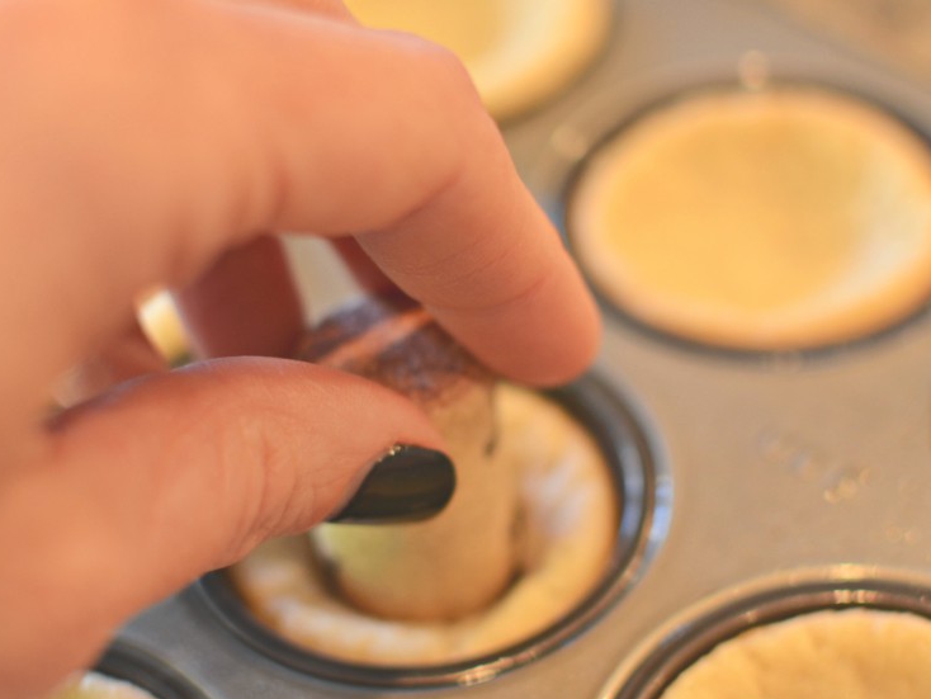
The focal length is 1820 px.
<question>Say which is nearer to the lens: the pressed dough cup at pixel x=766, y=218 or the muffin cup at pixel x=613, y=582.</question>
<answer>the muffin cup</answer>
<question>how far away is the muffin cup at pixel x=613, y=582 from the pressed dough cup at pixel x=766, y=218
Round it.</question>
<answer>6 cm</answer>
